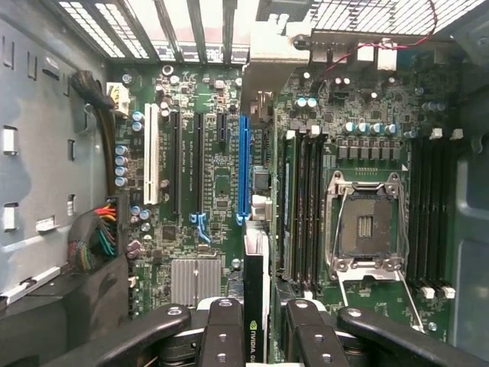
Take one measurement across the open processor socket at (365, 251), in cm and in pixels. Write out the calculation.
True span: about 8.1 cm
Endpoints: (326, 257), (408, 246)
Span in pixels = sqrt((408 - 326)^2 + (257 - 246)^2) = 83 px
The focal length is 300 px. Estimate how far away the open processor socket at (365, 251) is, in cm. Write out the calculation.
Distance = focal length * true span / span in pixels = 300 * 8.1 / 83 = 29.3 cm
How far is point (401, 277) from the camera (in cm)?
27.1
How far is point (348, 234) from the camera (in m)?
0.282
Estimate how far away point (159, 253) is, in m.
0.272
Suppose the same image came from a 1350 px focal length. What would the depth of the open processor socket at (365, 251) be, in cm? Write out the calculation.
Distance = focal length * true span / span in pixels = 1350 * 8.1 / 83 = 131.7 cm
